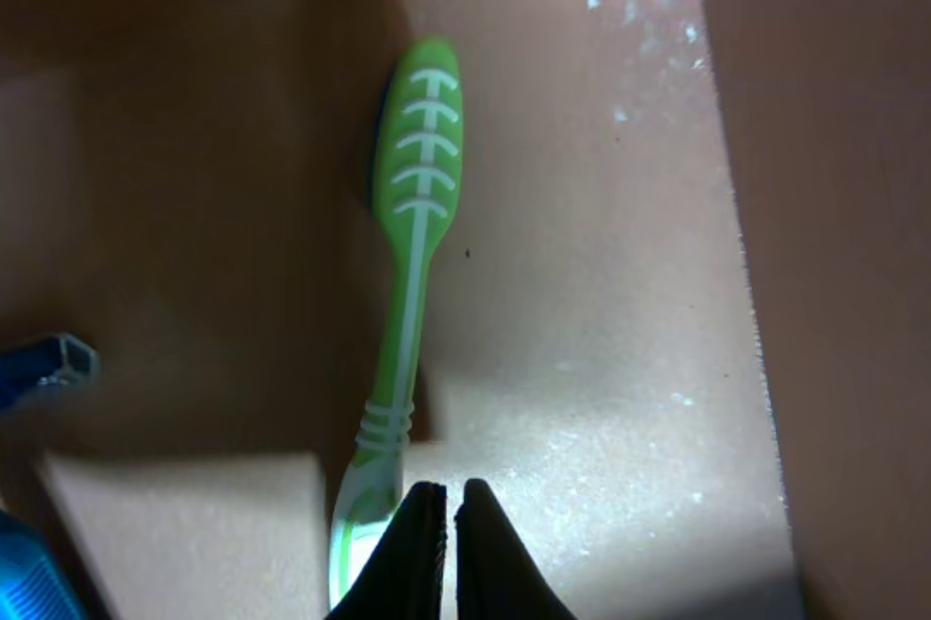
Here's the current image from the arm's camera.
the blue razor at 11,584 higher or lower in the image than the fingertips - lower
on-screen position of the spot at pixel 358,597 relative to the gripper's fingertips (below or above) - below
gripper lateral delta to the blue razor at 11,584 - left 6.9 centimetres
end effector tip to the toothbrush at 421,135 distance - 6.1 centimetres
